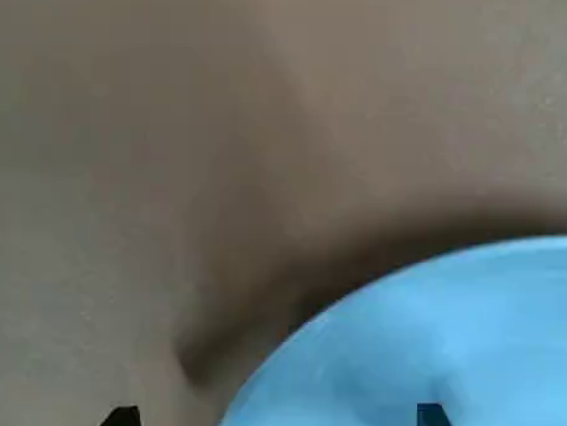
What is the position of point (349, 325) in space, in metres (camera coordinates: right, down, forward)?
(0.019, 0.032, 0.133)

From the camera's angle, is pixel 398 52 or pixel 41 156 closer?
pixel 398 52

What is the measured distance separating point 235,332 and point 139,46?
8.6 cm

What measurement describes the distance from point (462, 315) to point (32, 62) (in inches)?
5.36

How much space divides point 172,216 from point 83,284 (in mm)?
38

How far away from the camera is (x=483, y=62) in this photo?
119 mm

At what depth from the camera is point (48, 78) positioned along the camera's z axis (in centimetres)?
13.6

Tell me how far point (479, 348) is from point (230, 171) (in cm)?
8.7

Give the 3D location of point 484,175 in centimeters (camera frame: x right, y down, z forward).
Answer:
(5.4, -1.0, 12.5)

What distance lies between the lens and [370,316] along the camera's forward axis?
132 mm

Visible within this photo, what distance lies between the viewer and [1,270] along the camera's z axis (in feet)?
0.505

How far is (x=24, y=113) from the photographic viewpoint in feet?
0.458

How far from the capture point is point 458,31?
0.118 m

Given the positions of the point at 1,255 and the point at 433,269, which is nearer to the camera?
the point at 433,269

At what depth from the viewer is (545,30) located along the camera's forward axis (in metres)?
0.115

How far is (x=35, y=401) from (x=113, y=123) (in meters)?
0.102

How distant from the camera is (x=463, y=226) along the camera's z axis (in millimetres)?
129

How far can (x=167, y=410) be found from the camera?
0.159 metres

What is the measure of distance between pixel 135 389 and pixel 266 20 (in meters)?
0.121

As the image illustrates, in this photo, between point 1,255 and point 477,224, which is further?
point 1,255

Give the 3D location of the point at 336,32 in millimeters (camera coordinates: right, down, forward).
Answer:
(13, -45, 122)
